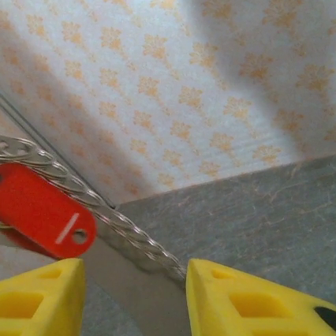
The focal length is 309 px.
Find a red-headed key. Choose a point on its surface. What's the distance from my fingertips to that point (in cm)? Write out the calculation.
Where the fingertips would meet: pixel (136, 272), depth ≈ 9.3 cm
Red-headed key: pixel (34, 207), depth ≈ 11.5 cm
Ahead = object depth - fingertip depth = 11.5 - 9.3 = 2.2 cm
Right of the fingertips ≈ -3.8 cm
Down from the fingertips ≈ -1.6 cm
Straight-line distance = √(ahead² + right² + down²) = √(2.2² + (-3.8)² + (-1.6)²) = 4.7 cm
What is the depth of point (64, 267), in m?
0.08
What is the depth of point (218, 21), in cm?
51.0
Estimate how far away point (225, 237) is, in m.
0.59
